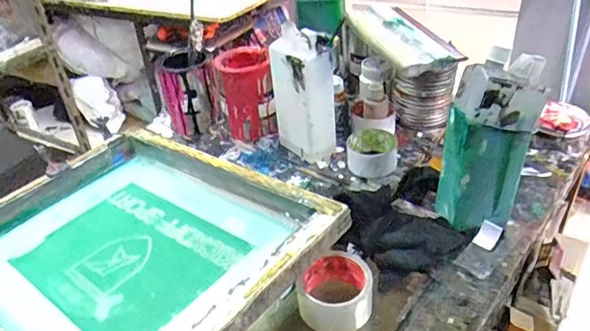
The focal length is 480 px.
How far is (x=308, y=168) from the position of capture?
827mm

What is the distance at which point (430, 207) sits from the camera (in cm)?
73.2

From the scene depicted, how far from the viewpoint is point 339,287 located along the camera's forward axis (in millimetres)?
611

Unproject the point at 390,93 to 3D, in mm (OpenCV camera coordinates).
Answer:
(174, -131, 866)

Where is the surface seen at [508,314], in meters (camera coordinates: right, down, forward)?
(0.300, 0.209, 0.668)

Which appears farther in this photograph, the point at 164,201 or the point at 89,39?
the point at 89,39

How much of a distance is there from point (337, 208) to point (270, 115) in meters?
0.324

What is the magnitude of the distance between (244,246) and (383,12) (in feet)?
1.803

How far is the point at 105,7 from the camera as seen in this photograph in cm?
225.6

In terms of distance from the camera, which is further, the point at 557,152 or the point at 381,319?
the point at 557,152

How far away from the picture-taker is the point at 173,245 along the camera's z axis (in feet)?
2.193

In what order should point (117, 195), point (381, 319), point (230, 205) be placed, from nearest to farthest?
point (381, 319)
point (230, 205)
point (117, 195)

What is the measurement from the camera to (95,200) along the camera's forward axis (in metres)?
0.796

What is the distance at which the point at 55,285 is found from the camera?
2.084ft

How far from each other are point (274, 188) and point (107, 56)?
2.278 meters

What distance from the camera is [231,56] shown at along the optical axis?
898 millimetres

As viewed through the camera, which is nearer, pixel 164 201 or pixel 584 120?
pixel 164 201

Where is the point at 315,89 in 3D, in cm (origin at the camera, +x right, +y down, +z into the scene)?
(3.1, -12.0, 74.8)

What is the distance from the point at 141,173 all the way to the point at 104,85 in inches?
81.80

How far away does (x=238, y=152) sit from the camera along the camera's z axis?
35.32 inches

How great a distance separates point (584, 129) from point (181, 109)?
0.751 metres

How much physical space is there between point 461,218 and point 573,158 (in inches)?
11.46

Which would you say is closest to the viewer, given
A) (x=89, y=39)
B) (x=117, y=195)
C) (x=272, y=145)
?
(x=117, y=195)
